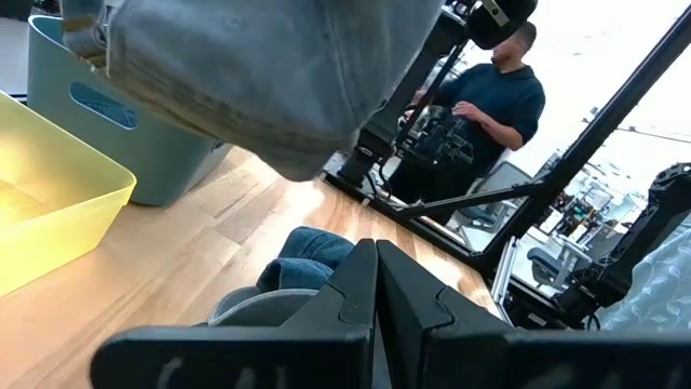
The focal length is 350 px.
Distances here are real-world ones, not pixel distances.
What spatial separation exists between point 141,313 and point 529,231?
78.6 cm

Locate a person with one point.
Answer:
(491, 92)

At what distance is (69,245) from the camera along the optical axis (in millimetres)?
240

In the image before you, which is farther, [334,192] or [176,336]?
[334,192]

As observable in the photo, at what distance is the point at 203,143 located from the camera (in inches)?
14.12

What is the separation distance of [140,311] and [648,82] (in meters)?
0.85

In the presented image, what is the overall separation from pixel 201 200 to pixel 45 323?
20.3cm

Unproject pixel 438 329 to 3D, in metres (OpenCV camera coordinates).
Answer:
(0.015, 0.022, 0.058)

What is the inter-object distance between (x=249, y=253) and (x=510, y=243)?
0.59 m

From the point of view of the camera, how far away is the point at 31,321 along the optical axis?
8.13 inches

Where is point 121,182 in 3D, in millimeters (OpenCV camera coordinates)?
(-187, -13, 287)

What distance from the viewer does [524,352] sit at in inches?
1.41

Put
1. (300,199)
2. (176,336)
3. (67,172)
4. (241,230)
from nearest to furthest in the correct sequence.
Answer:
(176,336), (67,172), (241,230), (300,199)

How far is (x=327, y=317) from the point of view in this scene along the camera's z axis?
6.1 cm

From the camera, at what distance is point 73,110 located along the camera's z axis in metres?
0.32

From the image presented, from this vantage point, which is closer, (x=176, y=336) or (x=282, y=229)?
(x=176, y=336)

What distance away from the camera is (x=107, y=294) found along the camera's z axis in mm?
246

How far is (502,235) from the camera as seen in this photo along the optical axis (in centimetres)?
77.6
